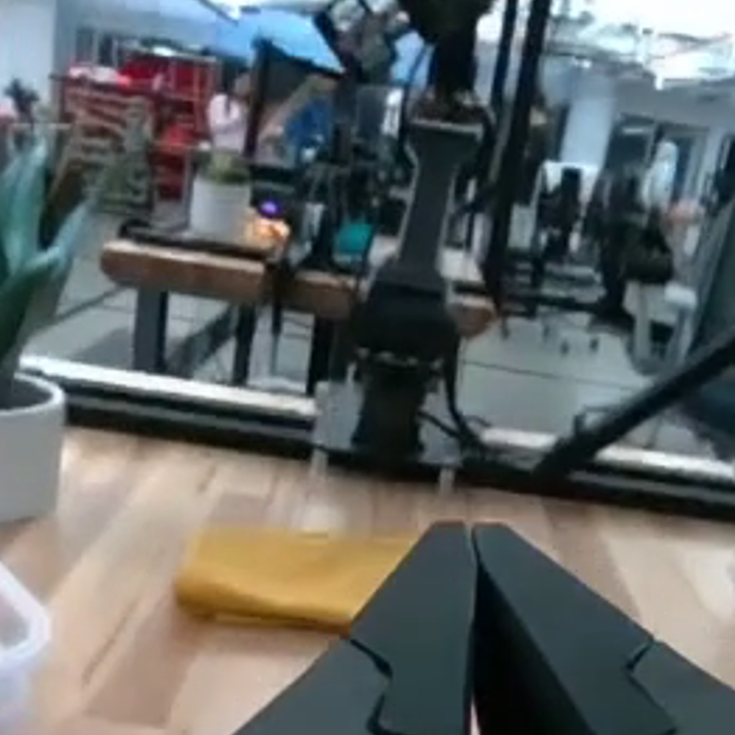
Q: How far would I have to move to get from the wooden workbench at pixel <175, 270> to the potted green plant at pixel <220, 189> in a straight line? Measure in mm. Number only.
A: 487
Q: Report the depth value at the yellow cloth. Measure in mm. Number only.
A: 536
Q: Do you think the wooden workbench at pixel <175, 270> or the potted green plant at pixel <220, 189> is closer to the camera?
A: wooden workbench
